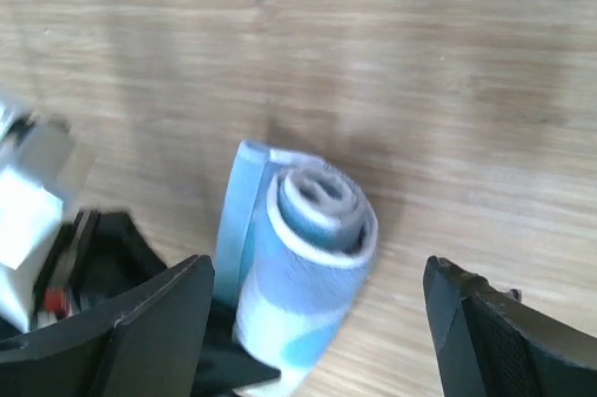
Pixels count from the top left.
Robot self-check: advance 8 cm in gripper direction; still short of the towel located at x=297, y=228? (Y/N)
N.
